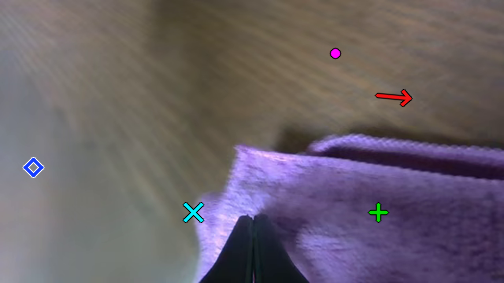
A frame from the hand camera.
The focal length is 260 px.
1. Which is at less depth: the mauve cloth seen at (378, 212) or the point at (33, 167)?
the mauve cloth seen at (378, 212)
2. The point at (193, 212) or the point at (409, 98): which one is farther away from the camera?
the point at (193, 212)
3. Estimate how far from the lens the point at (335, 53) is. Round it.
12 centimeters
